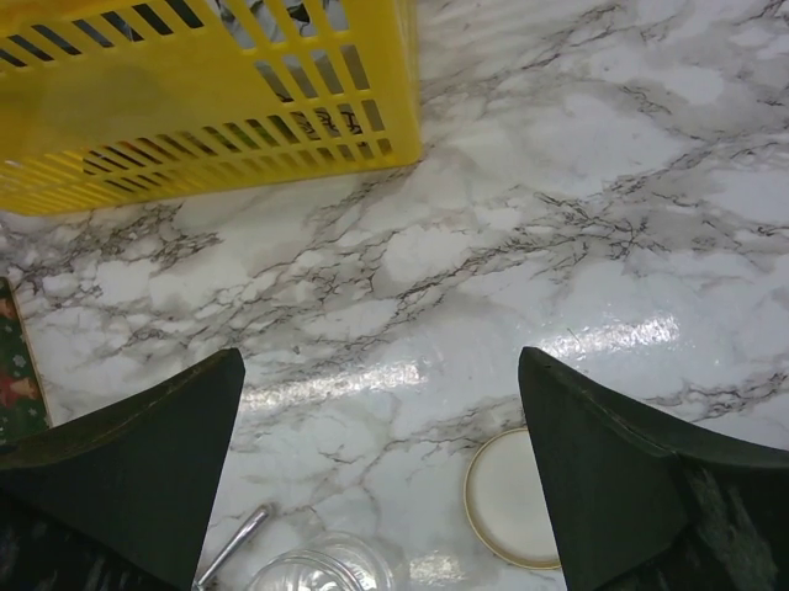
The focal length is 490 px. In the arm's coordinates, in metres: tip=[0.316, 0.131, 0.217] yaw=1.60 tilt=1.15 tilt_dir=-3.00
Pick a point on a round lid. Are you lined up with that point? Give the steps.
Round lid: pixel (506, 501)
Spot straight below the gripper: (460, 398)
Offset right in the image ≈ 0.027 m
Offset up in the image ≈ -0.067 m
Image right, in the arm's axes = (cos(yaw), sin(yaw)) = (cos(1.60), sin(1.60)) = (-0.029, 1.000)
Image up, in the arm's axes = (-sin(yaw), cos(yaw)) = (-1.000, -0.029)
Move = offset right · image right + offset up · image up = 0.027 · (-0.029, 1.000) + (-0.067) · (-1.000, -0.029) = (0.066, 0.029) m
New position = tip + move = (0.316, 0.131) + (0.066, 0.029) = (0.382, 0.160) m
Length of the move = √(0.066² + 0.029²) = 0.072 m
Lined up (within 0.02 m)? 0.072 ≥ 0.02, so no
